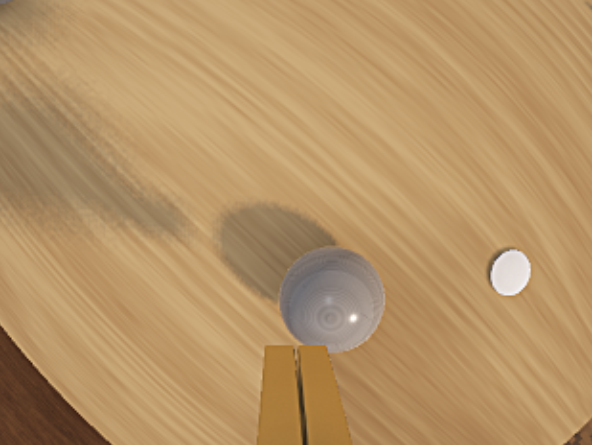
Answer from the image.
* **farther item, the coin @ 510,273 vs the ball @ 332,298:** the coin
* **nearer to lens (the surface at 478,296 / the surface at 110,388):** the surface at 478,296
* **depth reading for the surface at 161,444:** 7.6in
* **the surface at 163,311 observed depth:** 7.1in
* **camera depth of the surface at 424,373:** 6.7in
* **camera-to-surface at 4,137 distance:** 7.1in
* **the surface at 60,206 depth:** 7.1in
